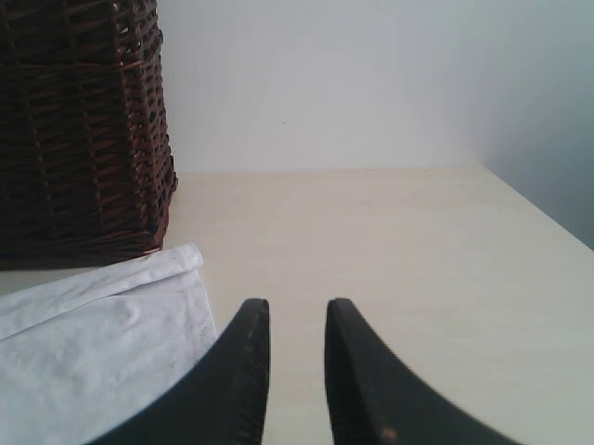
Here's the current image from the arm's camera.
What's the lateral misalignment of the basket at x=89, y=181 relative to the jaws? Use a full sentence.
Laterally, the basket at x=89, y=181 lies away from the gripper tips by 18.9 cm to the left.

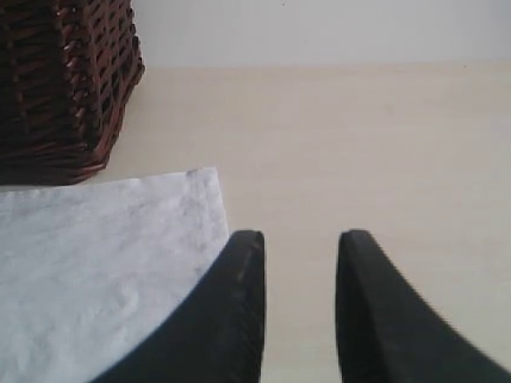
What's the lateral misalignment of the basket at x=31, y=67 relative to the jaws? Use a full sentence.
Laterally, the basket at x=31, y=67 lies away from the gripper tips by 18.8 cm to the left.

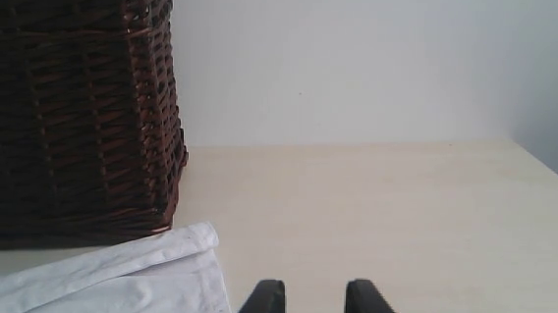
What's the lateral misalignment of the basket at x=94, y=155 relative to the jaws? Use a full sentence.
Laterally, the basket at x=94, y=155 lies away from the gripper tips by 18.9 cm to the left.

